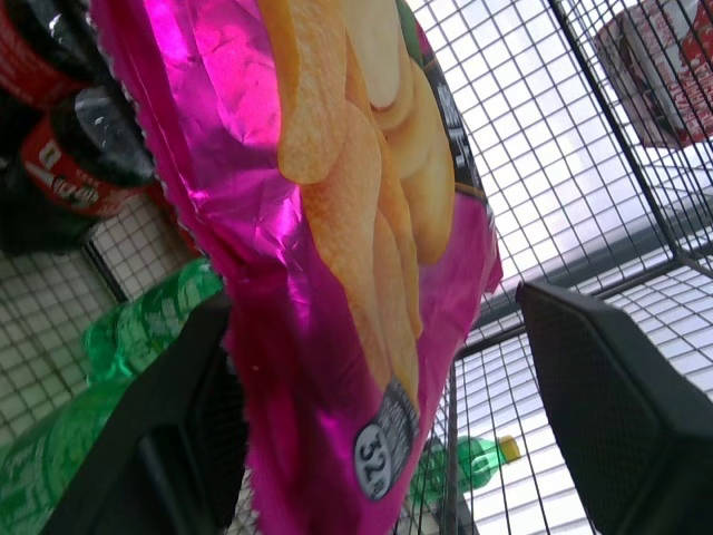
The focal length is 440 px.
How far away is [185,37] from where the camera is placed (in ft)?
0.227

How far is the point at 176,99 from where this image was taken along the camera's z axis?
0.070 metres

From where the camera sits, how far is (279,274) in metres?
0.070

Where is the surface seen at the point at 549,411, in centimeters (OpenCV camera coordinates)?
(4.0, 3.0, 8.9)

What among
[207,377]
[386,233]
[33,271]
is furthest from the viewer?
[33,271]

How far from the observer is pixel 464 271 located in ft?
0.459

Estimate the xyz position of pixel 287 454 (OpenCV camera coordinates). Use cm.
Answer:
(-1.1, 3.0, 7.0)

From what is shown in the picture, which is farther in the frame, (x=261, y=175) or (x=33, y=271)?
(x=33, y=271)

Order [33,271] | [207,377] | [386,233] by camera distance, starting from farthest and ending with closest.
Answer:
[33,271], [386,233], [207,377]

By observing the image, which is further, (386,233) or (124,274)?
(124,274)

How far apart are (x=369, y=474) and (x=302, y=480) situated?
0.039ft

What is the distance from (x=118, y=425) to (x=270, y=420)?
0.022 meters

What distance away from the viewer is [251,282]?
70 millimetres

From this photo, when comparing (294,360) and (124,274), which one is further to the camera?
(124,274)

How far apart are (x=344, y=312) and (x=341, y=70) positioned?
0.153 ft

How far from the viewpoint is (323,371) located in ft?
0.232

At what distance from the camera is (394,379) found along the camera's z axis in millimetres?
87

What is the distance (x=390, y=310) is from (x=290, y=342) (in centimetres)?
2.8

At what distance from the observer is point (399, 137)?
0.378 feet

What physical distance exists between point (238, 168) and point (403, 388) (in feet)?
0.179

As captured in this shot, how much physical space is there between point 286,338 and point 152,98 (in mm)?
44

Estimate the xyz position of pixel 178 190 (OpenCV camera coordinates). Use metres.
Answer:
(-0.028, -0.012, 0.070)

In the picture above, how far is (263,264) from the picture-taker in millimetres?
70
